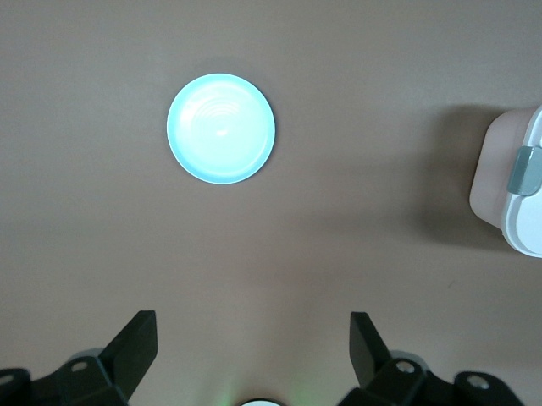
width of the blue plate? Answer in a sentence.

The true width of the blue plate is 188 millimeters.

